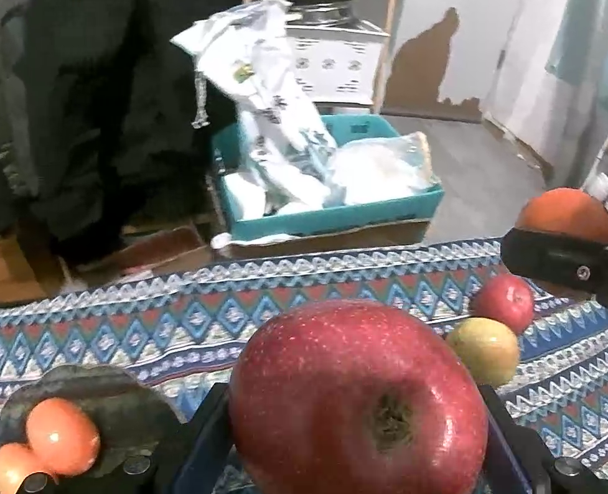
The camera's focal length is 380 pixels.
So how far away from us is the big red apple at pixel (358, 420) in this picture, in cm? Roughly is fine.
About 7 centimeters.
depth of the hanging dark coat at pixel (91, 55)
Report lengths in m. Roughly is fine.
I'd say 0.39 meters.
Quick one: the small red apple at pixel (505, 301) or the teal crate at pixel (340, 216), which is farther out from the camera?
The teal crate lies farther out.
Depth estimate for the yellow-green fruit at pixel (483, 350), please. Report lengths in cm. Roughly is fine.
Looks like 31 centimeters.
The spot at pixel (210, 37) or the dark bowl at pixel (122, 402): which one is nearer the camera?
The closer one is the dark bowl at pixel (122, 402).
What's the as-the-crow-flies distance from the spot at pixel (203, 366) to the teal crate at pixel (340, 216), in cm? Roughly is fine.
Just about 31 centimeters.
